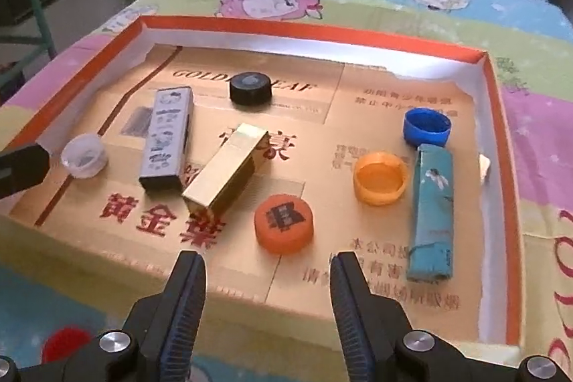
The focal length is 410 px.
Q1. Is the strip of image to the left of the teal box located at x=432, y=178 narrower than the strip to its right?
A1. no

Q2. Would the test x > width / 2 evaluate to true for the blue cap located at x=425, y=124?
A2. yes

